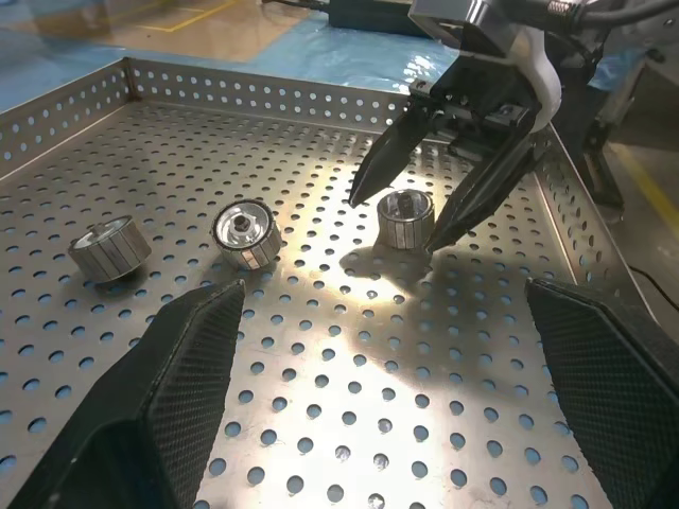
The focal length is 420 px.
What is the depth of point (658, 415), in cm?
6.1
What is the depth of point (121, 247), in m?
0.207
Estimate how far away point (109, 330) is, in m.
0.198
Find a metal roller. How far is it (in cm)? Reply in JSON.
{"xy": [246, 233], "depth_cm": 22.4}
